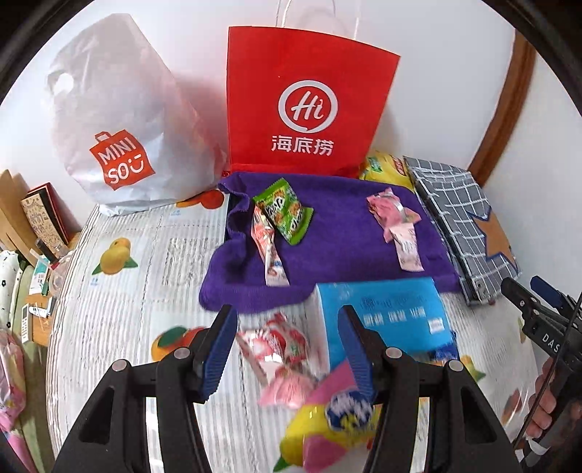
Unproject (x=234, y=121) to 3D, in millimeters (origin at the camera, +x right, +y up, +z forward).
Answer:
(-76, 186, 273)

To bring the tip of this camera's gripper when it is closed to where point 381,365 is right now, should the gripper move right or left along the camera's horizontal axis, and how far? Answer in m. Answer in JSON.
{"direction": "right", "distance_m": 0.035}

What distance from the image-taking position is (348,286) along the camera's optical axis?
0.698 feet

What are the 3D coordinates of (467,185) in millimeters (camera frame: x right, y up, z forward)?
(437, 165, 395)

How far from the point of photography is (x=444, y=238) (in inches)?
13.01

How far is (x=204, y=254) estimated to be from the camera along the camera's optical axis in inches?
11.26

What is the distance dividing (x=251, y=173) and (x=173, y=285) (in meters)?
0.210

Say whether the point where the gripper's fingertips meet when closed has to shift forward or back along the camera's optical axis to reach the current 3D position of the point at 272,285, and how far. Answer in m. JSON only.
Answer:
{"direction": "forward", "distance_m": 0.101}

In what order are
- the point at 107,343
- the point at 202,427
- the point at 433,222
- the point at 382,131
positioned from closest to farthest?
the point at 202,427, the point at 107,343, the point at 433,222, the point at 382,131

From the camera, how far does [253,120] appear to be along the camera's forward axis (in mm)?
276

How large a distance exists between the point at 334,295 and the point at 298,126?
242 mm

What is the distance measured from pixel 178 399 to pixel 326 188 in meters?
0.368

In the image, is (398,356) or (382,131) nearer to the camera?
(398,356)

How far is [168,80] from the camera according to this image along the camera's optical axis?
200mm

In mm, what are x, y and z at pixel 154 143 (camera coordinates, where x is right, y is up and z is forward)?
(-172, 142, 227)

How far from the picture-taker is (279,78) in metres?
0.226

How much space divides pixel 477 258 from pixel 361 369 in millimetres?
405

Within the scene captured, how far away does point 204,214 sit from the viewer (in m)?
0.328

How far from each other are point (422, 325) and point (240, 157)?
0.339m

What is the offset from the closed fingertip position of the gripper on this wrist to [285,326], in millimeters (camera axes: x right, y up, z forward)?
(-2, -44, 99)

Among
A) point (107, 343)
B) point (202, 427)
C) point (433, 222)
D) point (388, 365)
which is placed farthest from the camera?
point (433, 222)

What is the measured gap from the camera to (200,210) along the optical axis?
33.1 centimetres

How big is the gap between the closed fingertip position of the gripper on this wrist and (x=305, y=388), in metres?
0.112

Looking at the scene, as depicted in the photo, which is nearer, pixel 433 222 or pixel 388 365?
pixel 388 365

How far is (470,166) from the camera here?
488 millimetres

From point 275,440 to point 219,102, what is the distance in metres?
0.505

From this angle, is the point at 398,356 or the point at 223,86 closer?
the point at 398,356
